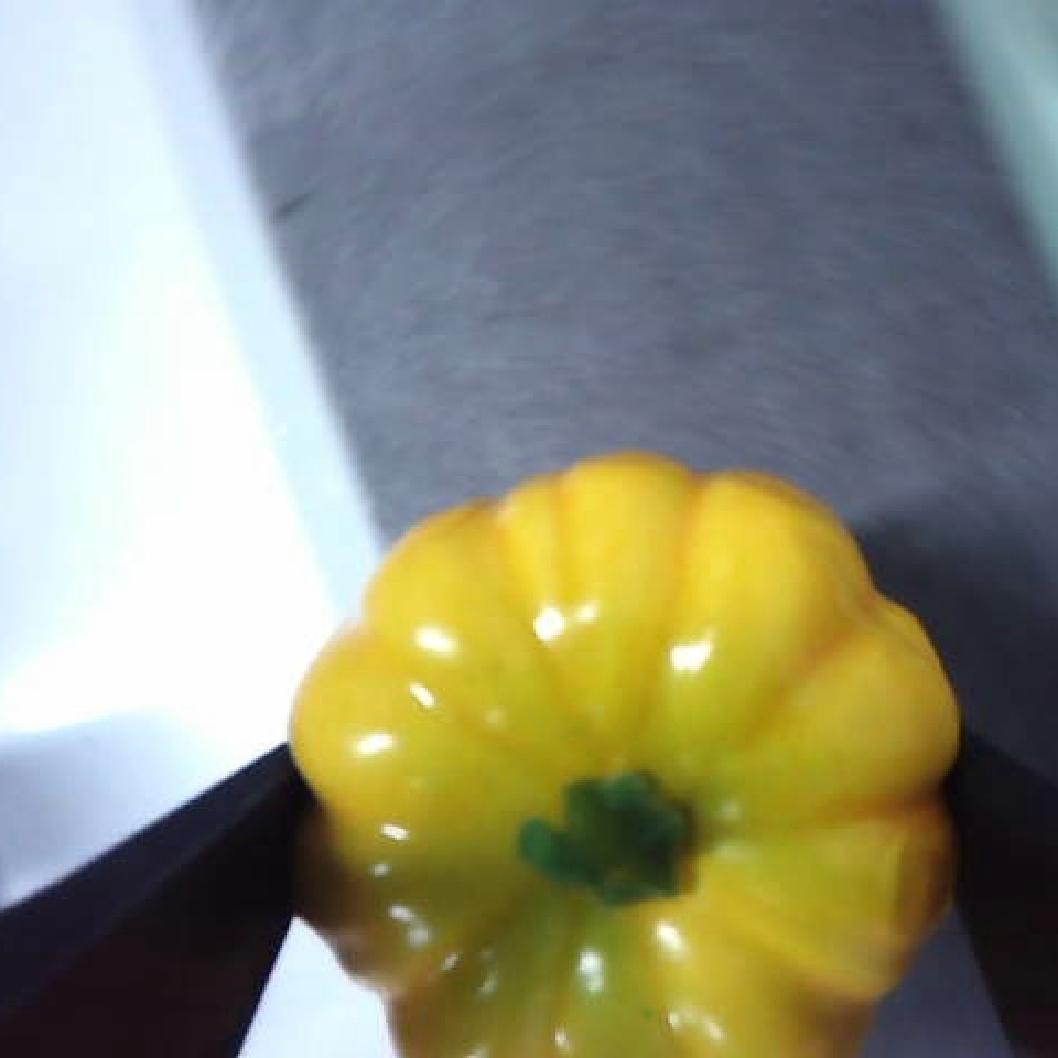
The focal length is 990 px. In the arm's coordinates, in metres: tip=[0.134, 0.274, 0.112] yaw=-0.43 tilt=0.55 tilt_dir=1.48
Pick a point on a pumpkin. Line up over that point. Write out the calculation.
Pumpkin: at (624, 772)
Spot straight below the gripper: (629, 764)
Gap right in the picture ≈ 0.003 m
Gap up in the picture ≈ 0.001 m
Picture right, in the arm's axes = (cos(yaw), sin(yaw)) = (cos(-0.43), sin(-0.43)) = (0.909, -0.417)
Picture up, in the arm's axes = (-sin(yaw), cos(yaw)) = (0.417, 0.909)
Move = gap right * picture right + gap up * picture up = 0.003 * (0.909, -0.417) + 0.001 * (0.417, 0.909) = (0.003, 0.000) m
New position = tip + move = (0.134, 0.274) + (0.003, 0.000) = (0.137, 0.274) m
Distance to move = sqrt(0.003^2 + 0.000^2) = 0.003 m
Already lined up (within 0.02 m)? 0.003 < 0.02, so yes
